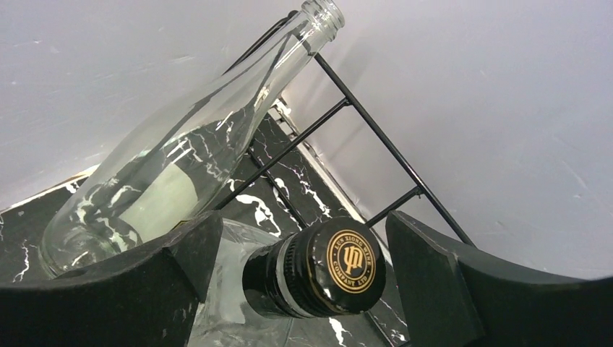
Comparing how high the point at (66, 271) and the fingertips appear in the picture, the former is lower.
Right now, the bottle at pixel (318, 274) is 5.7 centimetres from the gripper tips.
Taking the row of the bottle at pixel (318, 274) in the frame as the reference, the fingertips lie above it.
